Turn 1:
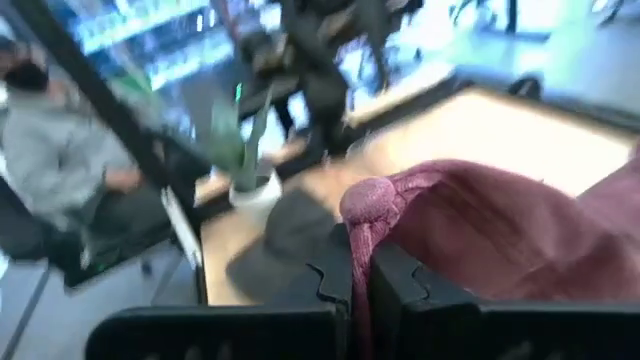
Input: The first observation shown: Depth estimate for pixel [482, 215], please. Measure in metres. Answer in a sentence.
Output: The depth is 0.134 m.
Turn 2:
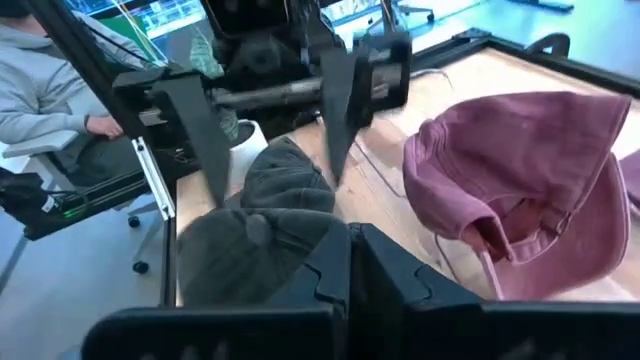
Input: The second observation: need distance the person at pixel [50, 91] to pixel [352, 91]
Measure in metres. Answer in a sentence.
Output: I get 1.539 m.
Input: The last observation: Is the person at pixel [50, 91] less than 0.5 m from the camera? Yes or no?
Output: no
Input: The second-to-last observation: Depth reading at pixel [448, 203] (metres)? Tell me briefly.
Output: Roughly 0.135 m from the viewpoint.
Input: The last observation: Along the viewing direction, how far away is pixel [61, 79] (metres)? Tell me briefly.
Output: Roughly 1.255 m from the viewpoint.
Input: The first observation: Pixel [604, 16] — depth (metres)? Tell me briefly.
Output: Close to 2.804 m.
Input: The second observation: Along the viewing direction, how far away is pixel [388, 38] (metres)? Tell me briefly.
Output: Estimated at 0.192 m.
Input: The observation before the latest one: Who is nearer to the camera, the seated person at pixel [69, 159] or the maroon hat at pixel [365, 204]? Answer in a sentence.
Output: I'd say the maroon hat.
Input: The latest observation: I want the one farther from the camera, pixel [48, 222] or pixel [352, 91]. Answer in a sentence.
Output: My answer is pixel [48, 222].
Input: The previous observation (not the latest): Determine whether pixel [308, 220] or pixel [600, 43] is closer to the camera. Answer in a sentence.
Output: The closer one is pixel [308, 220].
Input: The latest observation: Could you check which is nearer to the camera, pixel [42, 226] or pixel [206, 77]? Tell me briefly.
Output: pixel [206, 77]
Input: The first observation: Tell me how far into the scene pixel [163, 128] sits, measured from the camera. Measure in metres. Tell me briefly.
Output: Close to 0.580 m.
